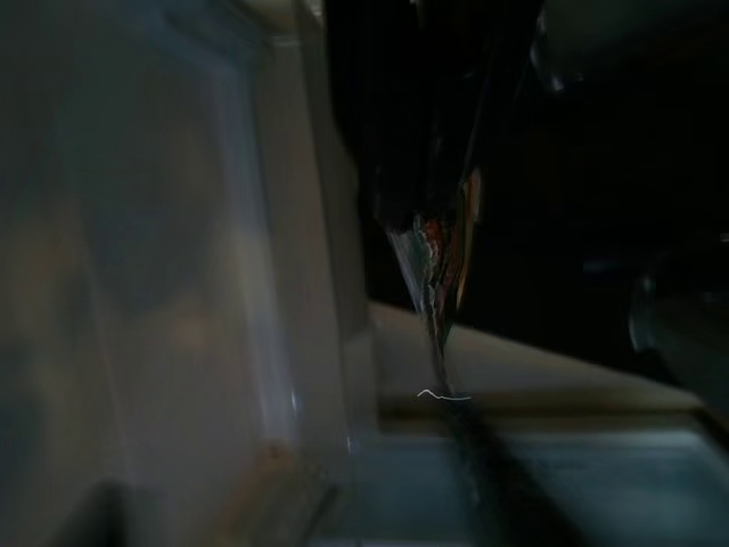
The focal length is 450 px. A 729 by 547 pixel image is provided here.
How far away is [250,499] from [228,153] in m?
0.318

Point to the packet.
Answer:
(442, 267)

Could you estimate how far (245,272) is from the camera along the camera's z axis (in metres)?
0.423

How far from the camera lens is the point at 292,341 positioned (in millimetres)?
452

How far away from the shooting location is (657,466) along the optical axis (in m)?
0.600

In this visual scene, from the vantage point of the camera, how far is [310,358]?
1.489ft

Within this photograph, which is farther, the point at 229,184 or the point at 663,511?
the point at 663,511

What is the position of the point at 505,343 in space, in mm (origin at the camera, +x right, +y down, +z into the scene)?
(221, 95, 712)

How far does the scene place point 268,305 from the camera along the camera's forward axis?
0.443 metres

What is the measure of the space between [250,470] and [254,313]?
0.147 m

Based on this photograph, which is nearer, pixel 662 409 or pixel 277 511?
pixel 277 511

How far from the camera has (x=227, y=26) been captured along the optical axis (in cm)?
35.5

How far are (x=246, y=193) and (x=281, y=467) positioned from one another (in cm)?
27.3

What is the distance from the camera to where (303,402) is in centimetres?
46.1

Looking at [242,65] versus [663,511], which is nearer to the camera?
[242,65]

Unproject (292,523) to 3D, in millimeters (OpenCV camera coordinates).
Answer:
(-63, 213, 402)

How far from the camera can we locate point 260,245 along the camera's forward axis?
0.433 m

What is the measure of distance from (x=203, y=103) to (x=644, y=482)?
67.7 centimetres
